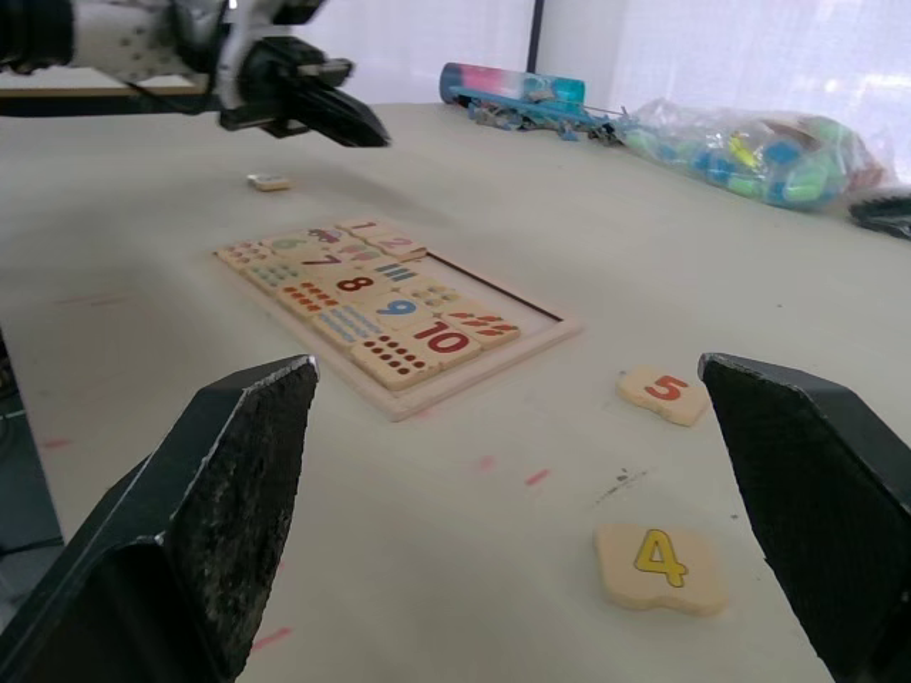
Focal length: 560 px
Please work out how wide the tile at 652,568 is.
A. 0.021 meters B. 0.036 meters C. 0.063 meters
B
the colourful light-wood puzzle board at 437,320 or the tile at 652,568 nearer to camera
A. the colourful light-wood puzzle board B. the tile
B
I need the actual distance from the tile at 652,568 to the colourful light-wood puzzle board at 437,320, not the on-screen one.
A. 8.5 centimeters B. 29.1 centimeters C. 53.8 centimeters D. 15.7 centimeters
D
